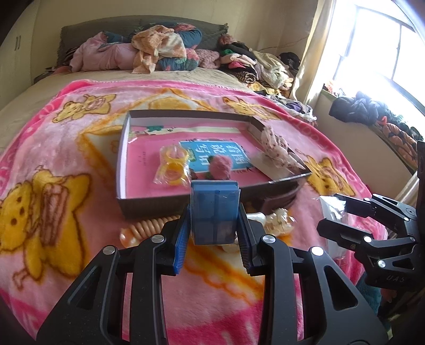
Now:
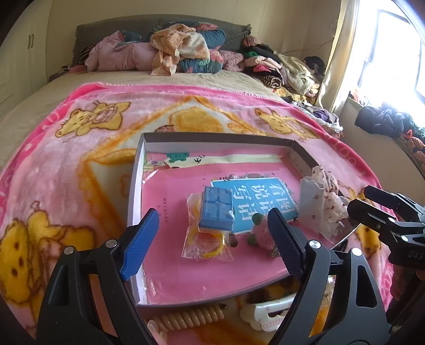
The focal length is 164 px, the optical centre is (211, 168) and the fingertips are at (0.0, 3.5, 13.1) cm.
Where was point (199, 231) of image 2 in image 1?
[167, 167]
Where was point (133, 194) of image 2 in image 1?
[121, 148]
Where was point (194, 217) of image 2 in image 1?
[164, 159]
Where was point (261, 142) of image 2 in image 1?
[222, 118]
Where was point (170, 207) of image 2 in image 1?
[148, 157]
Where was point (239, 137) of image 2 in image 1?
[202, 113]
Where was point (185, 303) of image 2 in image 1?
[151, 197]
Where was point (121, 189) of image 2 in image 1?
[112, 148]
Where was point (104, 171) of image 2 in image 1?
[98, 139]
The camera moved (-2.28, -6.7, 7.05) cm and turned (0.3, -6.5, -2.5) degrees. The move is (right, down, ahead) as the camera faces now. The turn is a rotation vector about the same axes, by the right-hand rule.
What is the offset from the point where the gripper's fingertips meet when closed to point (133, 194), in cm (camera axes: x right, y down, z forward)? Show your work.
Match in image 1: (121, 148)
Lens distortion: too large to triangulate
Depth ≈ 15.1 cm
Right of the camera ≈ -8.0 cm
Down from the camera ≈ 2.6 cm
Offset = (right, down, depth) - fingertips = (-8.0, 2.6, 15.1) - (0.0, 3.5, 13.1) = (-8.0, -0.9, 2.0) cm
Between the fingers? no
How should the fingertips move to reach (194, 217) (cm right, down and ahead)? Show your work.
Match in image 1: (164, 159)
Lens distortion: small
With the camera's turn undone = (164, 159) rotated by (-0.3, 6.5, 2.5) degrees = (184, 158)
Parallax in y = 158 - 217 = -59 px
Pixels from centre = 158 - 168 = -10 px
Depth = (focal length * move down - pixels from centre * move ahead) / parallax = (164 * (-6.7) - (-10) * 7.05) / (-59) = (-1098.8 - (-70.5)) / (-59) = -1028.3 / (-59) = 17.4 cm
Right of the camera ≈ -2.0 cm
Down from the camera ≈ 5.4 cm
Offset = (right, down, depth) - fingertips = (-2.0, 5.4, 17.4) - (0.0, 3.5, 13.1) = (-2.0, 1.9, 4.3) cm
Between the fingers? no
